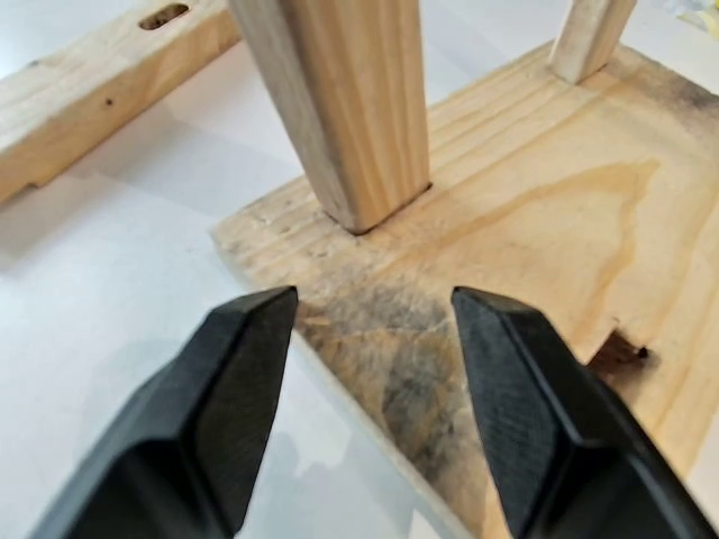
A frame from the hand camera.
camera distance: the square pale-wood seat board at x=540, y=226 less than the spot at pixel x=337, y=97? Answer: No
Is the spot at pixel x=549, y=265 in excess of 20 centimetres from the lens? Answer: No
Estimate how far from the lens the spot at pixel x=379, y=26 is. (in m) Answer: Close to 0.083 metres.
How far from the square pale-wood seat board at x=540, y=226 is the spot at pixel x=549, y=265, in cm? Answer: Looks like 1.7 centimetres.
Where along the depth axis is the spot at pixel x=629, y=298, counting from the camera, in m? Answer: Maybe 0.112 metres.
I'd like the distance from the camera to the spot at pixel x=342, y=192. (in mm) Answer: That's 110 millimetres.
